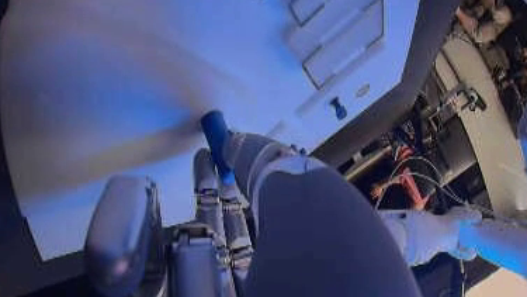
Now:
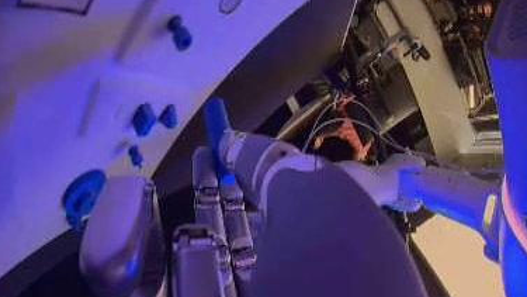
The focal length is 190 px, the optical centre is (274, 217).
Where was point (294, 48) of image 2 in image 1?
[380, 112]
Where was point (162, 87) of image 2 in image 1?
[305, 133]
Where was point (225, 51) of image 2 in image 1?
[345, 115]
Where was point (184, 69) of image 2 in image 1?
[322, 124]
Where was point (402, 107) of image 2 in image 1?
[461, 160]
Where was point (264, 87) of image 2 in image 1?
[352, 140]
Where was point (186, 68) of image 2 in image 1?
[323, 123]
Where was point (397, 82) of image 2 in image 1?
[454, 134]
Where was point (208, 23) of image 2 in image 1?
[347, 98]
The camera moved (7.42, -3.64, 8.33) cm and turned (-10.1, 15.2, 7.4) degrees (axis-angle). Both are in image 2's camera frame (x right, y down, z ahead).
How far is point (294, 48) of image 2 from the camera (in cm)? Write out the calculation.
Match in image 1: (380, 112)
Lens distortion: too large to triangulate
Estimated depth ≈ 28.4 cm
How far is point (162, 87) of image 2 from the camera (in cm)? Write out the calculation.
Match in image 1: (305, 133)
Lens distortion: too large to triangulate
Estimated depth ≈ 15.2 cm
